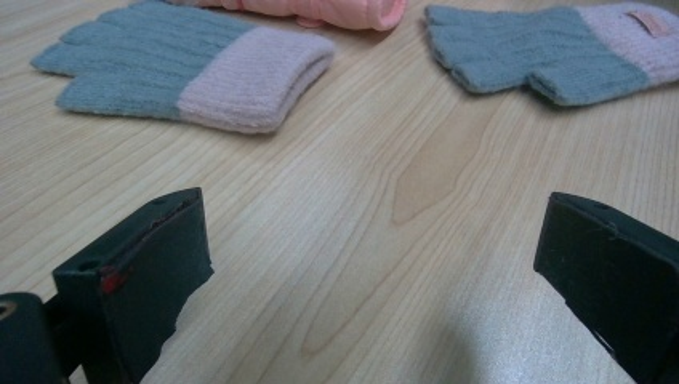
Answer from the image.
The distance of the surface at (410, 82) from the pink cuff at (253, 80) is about 0.09 m.
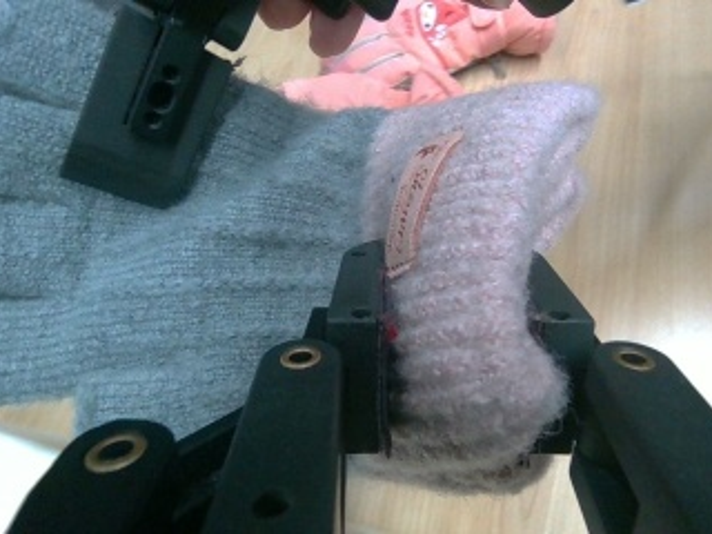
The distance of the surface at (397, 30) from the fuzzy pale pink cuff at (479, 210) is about 0.38 m.
